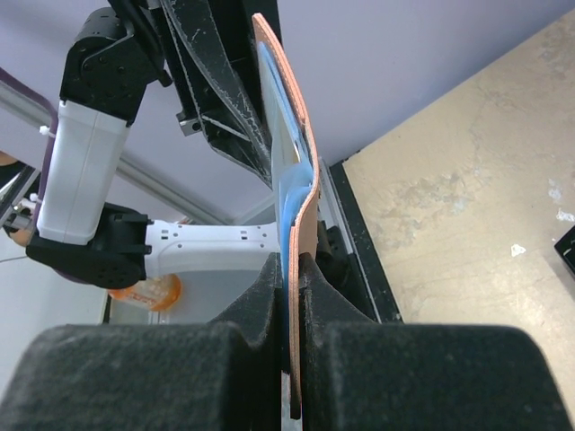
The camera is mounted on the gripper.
Input: How much distance lies between pixel x=20, y=312 and pixel x=240, y=321, point to point?
(A) 2.871 metres
(B) 1.924 metres
Output: (A) 2.871 metres
Input: How much distance lies between pixel x=437, y=191 and pixel x=552, y=312, point to point?
(A) 0.242 metres
(B) 0.530 metres
(C) 0.050 metres
(D) 0.110 metres
Output: (A) 0.242 metres
Input: How much distance lies between pixel x=296, y=65 and pixel x=268, y=156, point to point?
(A) 0.126 metres
(B) 0.492 metres
(C) 0.973 metres
(D) 0.248 metres
Output: (B) 0.492 metres
